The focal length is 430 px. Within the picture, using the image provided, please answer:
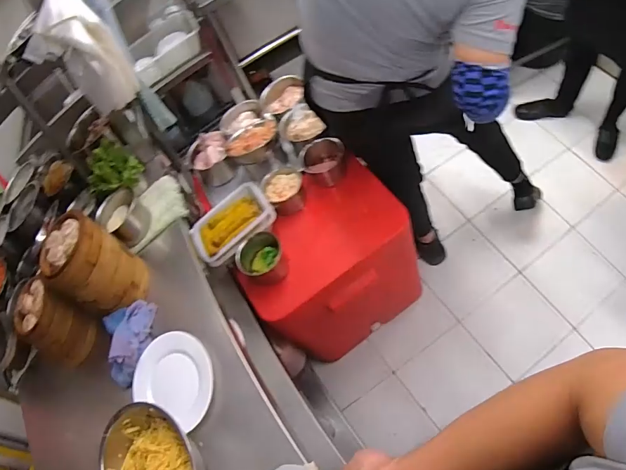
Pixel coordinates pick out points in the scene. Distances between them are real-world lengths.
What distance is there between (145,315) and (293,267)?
1.464ft

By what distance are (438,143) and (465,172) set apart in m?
0.330

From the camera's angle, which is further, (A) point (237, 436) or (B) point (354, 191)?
(B) point (354, 191)

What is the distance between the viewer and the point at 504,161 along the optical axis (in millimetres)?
1370

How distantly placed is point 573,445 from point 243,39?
2.107m

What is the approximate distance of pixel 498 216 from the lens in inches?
63.34

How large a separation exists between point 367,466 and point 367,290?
83.4cm

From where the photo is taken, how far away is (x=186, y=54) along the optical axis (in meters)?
1.753

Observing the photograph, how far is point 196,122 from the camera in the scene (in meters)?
2.384

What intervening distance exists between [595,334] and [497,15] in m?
1.237

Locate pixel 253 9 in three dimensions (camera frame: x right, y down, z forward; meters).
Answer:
(-0.373, -1.110, 1.973)

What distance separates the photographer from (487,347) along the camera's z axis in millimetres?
1393

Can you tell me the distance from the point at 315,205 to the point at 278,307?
34.9 centimetres

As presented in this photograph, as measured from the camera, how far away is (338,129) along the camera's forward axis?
1.138 meters

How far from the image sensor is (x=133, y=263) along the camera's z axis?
0.847 meters

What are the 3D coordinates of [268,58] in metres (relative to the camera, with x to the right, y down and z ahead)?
(-0.281, -0.906, 2.142)

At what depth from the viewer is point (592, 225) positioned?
4.761 ft

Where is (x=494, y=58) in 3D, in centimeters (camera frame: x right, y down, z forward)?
(27.7, -29.3, 61.6)

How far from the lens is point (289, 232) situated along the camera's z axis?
1257mm
